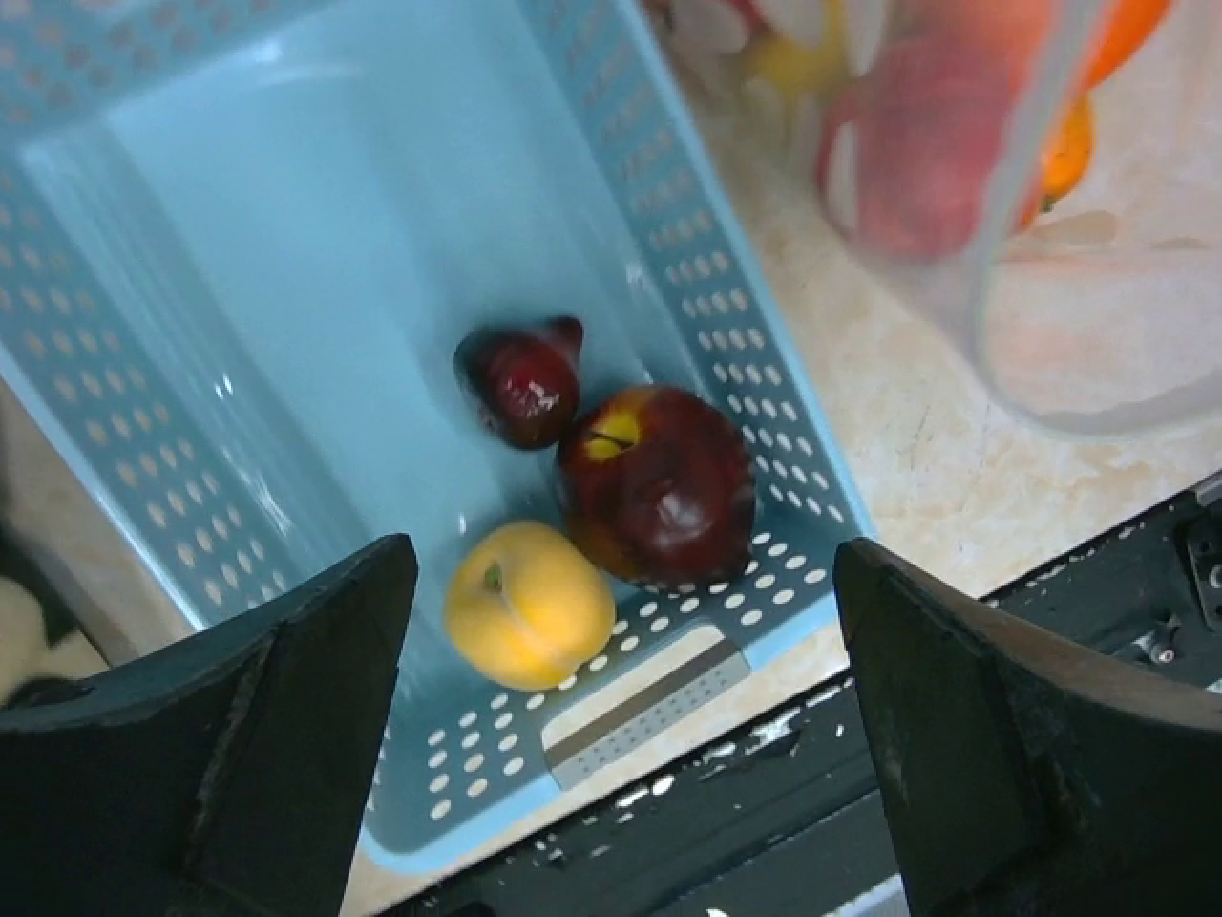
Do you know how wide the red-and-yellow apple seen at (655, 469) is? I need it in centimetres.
7.2
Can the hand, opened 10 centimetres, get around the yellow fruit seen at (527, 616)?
Yes
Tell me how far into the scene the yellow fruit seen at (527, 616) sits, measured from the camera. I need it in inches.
10.7
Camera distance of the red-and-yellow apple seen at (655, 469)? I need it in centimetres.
26.7
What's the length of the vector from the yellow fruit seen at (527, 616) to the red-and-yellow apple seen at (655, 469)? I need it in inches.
2.8
